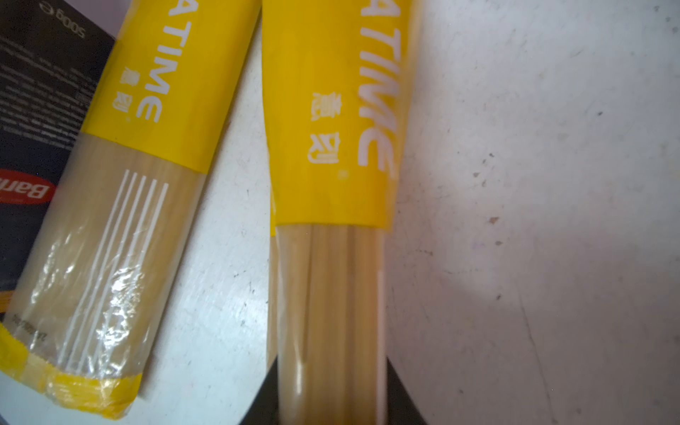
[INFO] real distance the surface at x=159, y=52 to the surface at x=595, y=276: 22.4cm.
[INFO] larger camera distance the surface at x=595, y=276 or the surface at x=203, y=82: The surface at x=203, y=82.
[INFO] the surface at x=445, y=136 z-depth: 11.4cm.
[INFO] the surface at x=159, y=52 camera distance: 12.6cm.
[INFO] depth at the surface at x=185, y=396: 12.5cm.
